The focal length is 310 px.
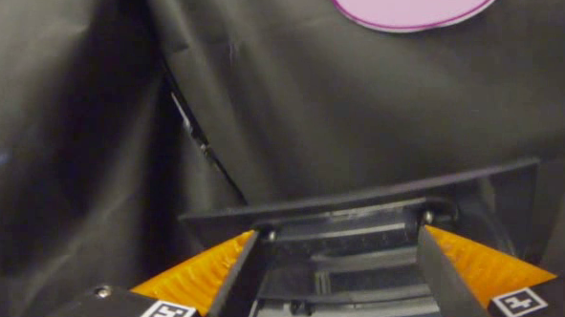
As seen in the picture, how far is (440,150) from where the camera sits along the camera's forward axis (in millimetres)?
488

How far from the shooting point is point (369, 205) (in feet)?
0.82

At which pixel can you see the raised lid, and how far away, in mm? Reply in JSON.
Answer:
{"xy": [353, 200], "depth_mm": 252}

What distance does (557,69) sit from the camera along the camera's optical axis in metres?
0.33

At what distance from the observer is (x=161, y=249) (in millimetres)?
416

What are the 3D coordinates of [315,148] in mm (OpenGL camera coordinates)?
(57, 20, -554)

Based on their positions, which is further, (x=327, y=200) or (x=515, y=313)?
(x=327, y=200)

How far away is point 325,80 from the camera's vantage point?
47.2cm

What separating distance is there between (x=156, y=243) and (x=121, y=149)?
154mm

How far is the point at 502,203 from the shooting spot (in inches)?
8.69

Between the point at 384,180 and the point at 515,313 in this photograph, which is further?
the point at 384,180

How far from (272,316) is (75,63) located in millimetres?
454

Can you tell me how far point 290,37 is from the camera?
1.450 ft

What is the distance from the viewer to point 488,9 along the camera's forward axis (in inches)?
12.53

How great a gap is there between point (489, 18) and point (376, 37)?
0.18m

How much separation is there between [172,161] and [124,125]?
0.10 m

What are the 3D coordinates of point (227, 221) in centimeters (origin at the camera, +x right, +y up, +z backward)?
(-5.5, -7.0, -29.7)

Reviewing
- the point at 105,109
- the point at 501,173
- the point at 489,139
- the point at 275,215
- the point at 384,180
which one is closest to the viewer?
the point at 501,173
